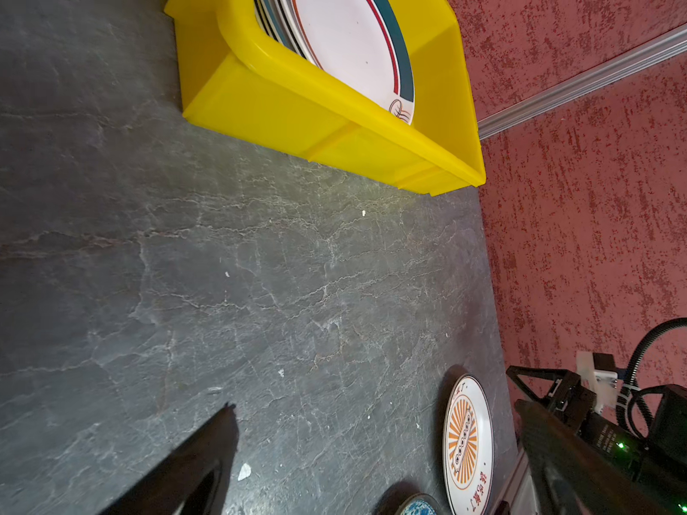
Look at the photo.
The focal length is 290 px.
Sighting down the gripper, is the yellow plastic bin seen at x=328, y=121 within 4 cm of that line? no
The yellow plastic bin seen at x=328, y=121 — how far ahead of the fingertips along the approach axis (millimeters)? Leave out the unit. 162
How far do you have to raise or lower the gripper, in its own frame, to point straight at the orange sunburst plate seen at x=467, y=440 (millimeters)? down 339
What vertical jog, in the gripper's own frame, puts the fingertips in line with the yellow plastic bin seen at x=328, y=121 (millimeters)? up 75
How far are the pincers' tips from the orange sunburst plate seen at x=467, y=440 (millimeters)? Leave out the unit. 419
